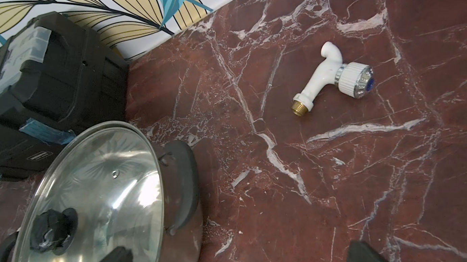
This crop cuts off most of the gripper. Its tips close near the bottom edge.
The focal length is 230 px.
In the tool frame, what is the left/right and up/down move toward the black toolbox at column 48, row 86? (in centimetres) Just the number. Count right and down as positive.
[-30.5, 2.5]
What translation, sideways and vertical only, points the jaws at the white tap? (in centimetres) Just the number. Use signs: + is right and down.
[13.5, -1.3]
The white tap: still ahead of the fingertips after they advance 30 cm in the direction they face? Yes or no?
No
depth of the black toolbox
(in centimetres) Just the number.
36.3
